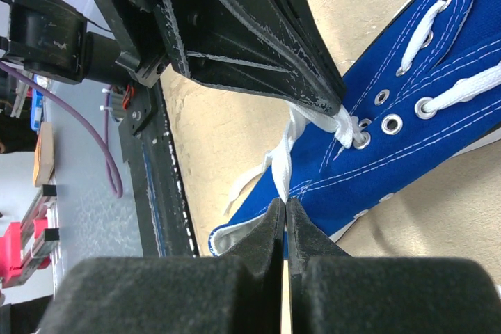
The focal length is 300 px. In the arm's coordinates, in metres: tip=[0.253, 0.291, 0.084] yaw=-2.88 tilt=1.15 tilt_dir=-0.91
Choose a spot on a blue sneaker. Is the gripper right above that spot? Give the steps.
Blue sneaker: at (464, 74)
Where the gripper would land: (358, 202)
Error right in the picture ~ 0.077 m
Error up in the picture ~ 0.052 m
Picture right, in the arm's axes = (cos(yaw), sin(yaw)) = (cos(-2.88), sin(-2.88)) = (-0.966, -0.259)
Picture up, in the arm's axes = (-sin(yaw), cos(yaw)) = (0.259, -0.966)
Move = error right * picture right + error up * picture up = 0.077 * (-0.966, -0.259) + 0.052 * (0.259, -0.966) = (-0.061, -0.070) m
Goal = tip + move = (0.253, 0.291) + (-0.061, -0.070) = (0.192, 0.221) m
Length of the move = sqrt((-0.061)**2 + (-0.070)**2) = 0.093 m
Lined up (within 0.02 m)? 0.093 >= 0.02, so no
